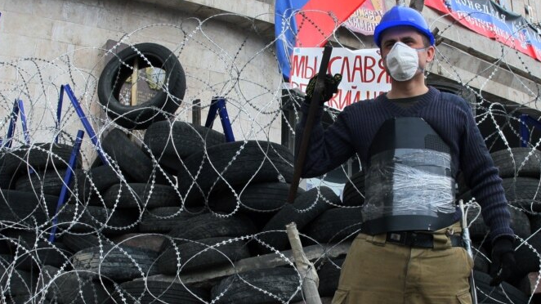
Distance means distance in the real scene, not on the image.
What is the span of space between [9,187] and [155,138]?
1718 mm

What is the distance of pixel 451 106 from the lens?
2.99 m

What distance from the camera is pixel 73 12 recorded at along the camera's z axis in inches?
452

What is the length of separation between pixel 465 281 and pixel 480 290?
6.03 feet

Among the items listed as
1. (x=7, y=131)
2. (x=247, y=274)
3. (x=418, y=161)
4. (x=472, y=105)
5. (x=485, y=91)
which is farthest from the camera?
(x=485, y=91)

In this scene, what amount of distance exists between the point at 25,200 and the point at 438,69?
10.3 m

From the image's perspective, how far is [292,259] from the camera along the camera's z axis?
15.8 ft

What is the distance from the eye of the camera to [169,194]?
19.6ft

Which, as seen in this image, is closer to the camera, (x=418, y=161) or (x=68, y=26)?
(x=418, y=161)

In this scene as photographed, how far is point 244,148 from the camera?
545 centimetres

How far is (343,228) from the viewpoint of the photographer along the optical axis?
4905 millimetres

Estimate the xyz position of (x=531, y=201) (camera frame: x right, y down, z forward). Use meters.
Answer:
(1.98, 0.38, 5.09)

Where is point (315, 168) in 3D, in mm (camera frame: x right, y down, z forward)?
(211, 77, 3187)

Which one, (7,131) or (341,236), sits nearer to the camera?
(341,236)

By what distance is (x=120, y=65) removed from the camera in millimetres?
10846

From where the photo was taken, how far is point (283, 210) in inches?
201

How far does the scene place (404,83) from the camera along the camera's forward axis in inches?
120

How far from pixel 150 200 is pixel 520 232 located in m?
3.01

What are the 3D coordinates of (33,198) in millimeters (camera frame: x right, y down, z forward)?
(-2067, 402, 6315)

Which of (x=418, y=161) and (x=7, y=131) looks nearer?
(x=418, y=161)

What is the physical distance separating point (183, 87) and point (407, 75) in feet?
23.2

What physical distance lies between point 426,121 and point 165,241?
9.66ft

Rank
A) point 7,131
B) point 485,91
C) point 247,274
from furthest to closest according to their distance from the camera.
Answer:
point 485,91
point 7,131
point 247,274
